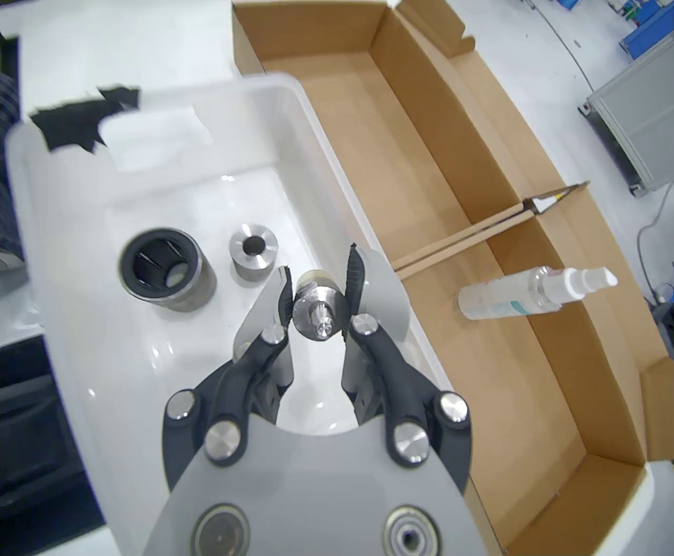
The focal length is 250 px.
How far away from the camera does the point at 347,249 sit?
20.6 cm

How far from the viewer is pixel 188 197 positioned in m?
0.249

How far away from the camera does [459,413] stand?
0.220 ft

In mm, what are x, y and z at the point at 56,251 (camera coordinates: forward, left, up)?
(208, 235, 15)

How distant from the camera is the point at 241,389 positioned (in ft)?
0.227

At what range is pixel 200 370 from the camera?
21.4 cm

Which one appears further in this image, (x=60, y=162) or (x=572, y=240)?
(x=572, y=240)

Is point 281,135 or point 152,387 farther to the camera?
point 281,135

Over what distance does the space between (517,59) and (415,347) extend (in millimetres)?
2977

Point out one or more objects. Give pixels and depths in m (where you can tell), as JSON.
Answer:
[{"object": "dark ring bushing", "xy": [165, 268]}, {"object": "threaded stud", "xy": [316, 313]}, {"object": "small silver cylinder", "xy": [254, 254], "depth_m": 0.213}]

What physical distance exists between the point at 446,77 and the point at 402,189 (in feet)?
0.489

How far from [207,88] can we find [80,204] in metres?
0.154

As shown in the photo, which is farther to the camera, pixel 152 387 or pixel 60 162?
pixel 152 387

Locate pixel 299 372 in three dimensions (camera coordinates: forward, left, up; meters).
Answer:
(0.234, 0.025, -0.097)

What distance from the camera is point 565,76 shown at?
2.220m

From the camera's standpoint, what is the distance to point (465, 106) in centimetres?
29.0

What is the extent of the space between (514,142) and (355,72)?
0.306 m

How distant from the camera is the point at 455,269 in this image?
0.301 metres
